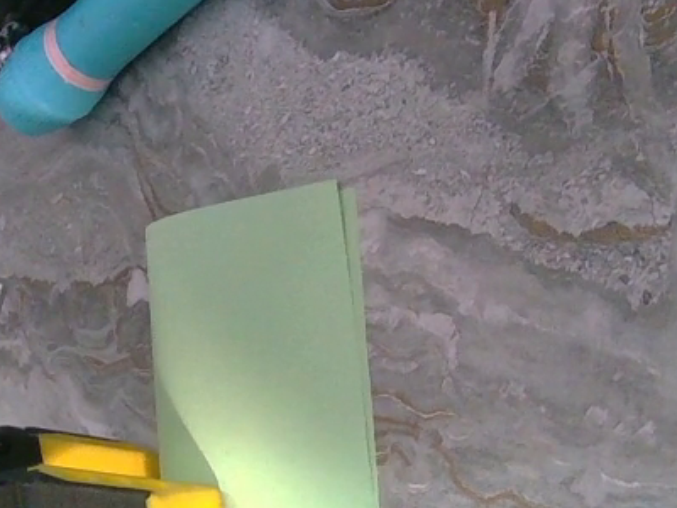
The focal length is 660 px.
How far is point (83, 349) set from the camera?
337 millimetres

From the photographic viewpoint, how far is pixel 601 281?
16.8cm

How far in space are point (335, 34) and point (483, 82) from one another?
6.5cm

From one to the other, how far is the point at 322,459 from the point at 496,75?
12.9 cm

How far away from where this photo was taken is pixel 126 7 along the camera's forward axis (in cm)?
27.9

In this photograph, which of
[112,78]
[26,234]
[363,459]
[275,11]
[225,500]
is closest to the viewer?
[363,459]

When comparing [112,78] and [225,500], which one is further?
[112,78]

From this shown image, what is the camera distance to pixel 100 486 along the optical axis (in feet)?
0.61

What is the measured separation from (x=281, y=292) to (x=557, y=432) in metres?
0.10

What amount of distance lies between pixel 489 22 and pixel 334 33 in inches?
2.43

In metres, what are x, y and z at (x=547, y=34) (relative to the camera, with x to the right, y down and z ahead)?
(0.055, -0.058, 0.185)

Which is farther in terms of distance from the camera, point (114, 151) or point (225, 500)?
point (114, 151)

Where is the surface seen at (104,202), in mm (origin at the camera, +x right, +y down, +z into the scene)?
(-121, -27, 337)

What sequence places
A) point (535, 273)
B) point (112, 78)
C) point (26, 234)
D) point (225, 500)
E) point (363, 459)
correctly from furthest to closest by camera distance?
point (26, 234), point (112, 78), point (225, 500), point (363, 459), point (535, 273)

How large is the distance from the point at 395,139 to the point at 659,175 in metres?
0.08

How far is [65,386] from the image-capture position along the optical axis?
34.8cm

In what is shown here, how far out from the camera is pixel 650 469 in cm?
15.4

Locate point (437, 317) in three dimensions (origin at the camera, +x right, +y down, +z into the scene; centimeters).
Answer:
(2.9, 1.9, 19.7)

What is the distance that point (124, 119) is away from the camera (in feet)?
1.08

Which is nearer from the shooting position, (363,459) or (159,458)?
(363,459)

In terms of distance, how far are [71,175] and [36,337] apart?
9.9cm

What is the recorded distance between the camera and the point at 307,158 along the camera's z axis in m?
0.24

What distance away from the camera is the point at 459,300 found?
0.19 meters
